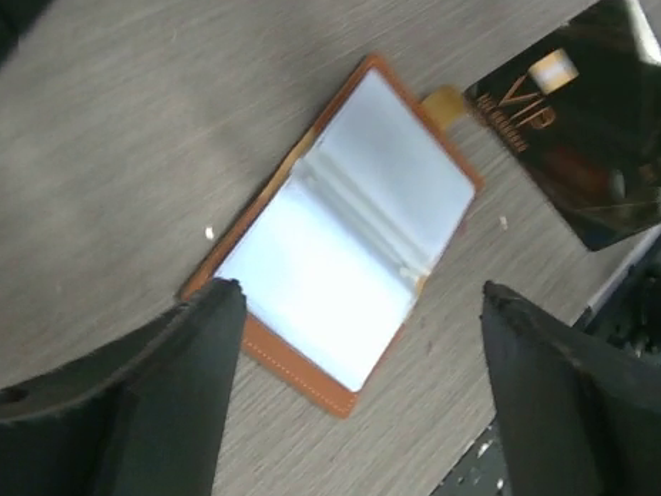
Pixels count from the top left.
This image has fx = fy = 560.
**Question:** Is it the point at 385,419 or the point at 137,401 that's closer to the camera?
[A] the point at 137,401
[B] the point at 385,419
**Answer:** [A] the point at 137,401

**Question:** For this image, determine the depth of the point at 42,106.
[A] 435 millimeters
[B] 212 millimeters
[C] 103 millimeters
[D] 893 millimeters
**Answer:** [B] 212 millimeters

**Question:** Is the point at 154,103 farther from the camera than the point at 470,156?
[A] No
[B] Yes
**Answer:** [A] No

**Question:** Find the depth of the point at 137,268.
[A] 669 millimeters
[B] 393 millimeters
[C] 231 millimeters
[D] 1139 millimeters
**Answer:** [C] 231 millimeters

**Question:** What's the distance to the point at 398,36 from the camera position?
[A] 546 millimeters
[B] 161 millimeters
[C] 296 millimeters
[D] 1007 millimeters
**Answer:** [C] 296 millimeters

